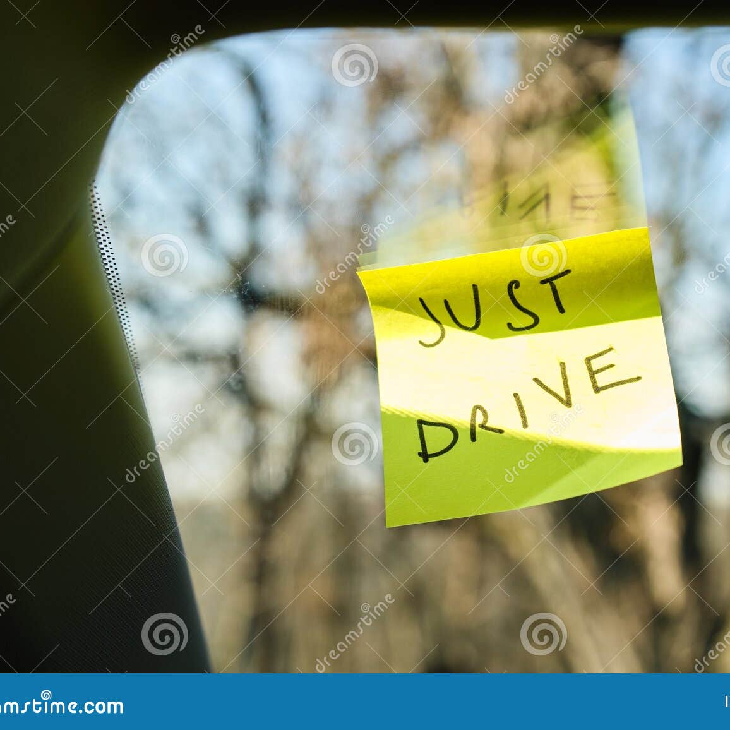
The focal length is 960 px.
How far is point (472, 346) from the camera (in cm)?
24.7
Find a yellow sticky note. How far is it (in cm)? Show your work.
Location: (523, 377)
Endpoints: (383, 429), (662, 323)
Size in the image = sqrt((662 - 383)**2 + (429 - 323)**2) = 298 px
Real size ~ 7.6 cm
Distance from the camera = focal length * real size / size in the image = 960 * 7.6 / 298 = 24.5 cm
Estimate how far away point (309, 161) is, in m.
0.254
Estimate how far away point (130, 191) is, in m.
0.254
